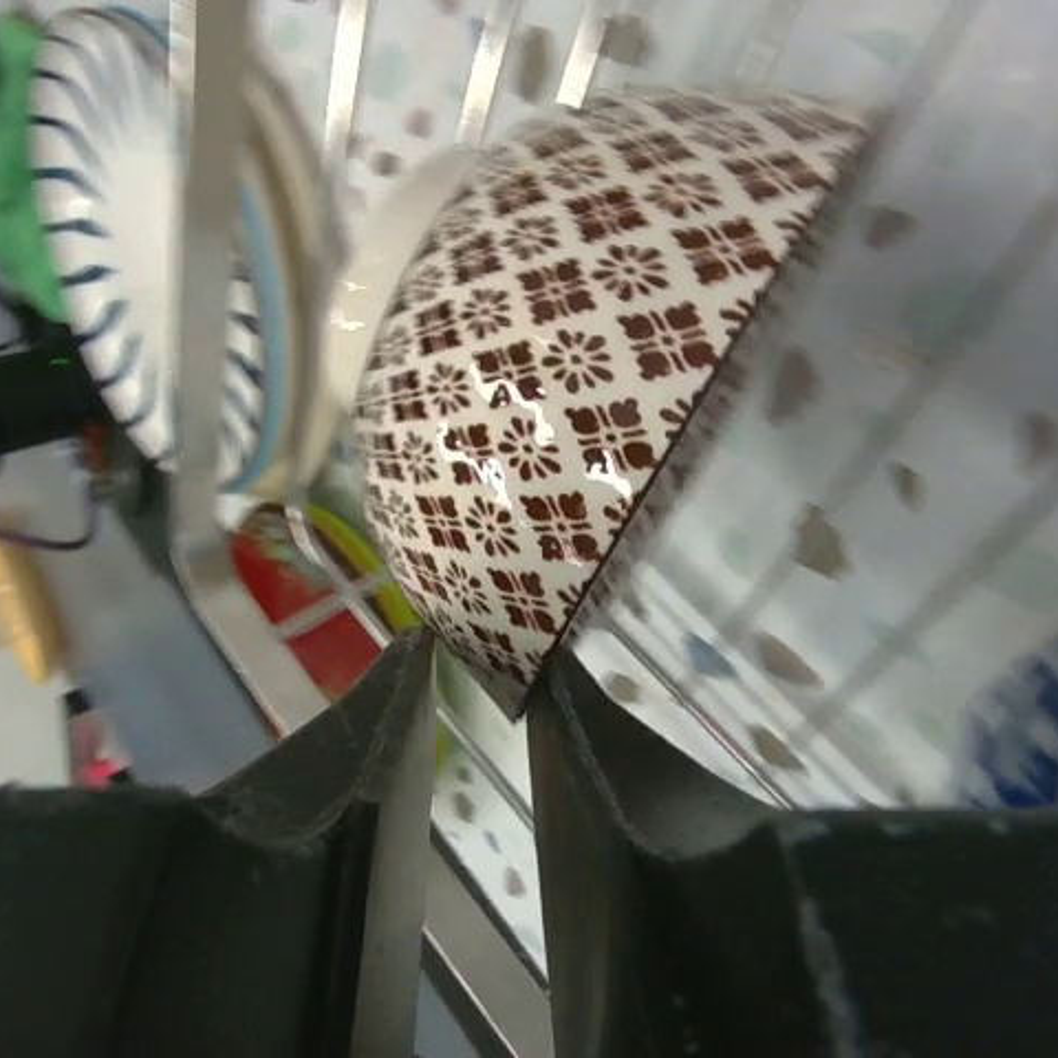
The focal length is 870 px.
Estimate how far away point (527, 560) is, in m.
0.11
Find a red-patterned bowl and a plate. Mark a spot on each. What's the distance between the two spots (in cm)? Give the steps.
Red-patterned bowl: pixel (583, 287), depth ≈ 10.6 cm
Plate: pixel (102, 111), depth ≈ 37.0 cm
Difference in the image plane ≈ 23.6 cm
Depth difference = 37.0 - 10.6 = 26.4 cm
Distance = √(difference in the image plane² + depth difference²) = √(23.6² + 26.4²) = 35.4 cm
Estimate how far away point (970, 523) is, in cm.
18.8
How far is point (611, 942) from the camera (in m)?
0.07
